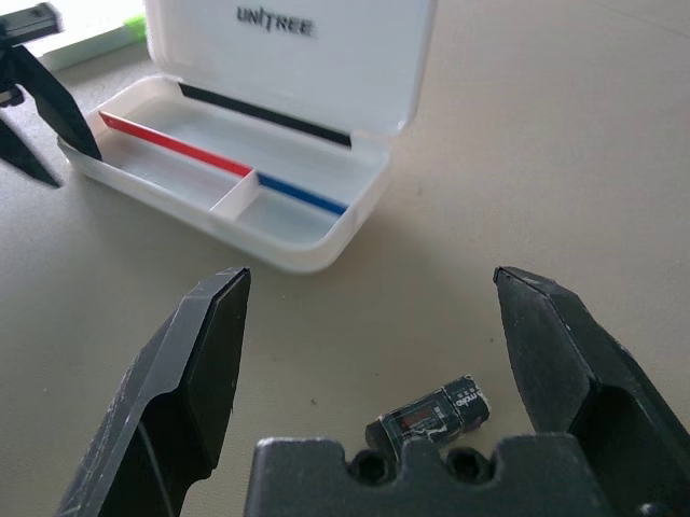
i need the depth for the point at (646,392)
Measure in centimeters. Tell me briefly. Depth: 7.1 cm.
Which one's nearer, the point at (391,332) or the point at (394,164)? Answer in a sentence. It looks like the point at (391,332) is nearer.
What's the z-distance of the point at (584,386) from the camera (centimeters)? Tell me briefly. 7.6 cm from the camera.
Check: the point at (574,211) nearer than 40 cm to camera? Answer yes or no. yes
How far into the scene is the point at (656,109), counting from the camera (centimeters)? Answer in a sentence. That's 27.9 cm.
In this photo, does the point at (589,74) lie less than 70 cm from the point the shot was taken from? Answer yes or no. yes
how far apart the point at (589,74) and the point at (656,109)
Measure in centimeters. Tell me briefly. Close to 5.5 cm.
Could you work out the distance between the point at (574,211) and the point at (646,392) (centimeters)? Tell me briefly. About 17.2 cm.
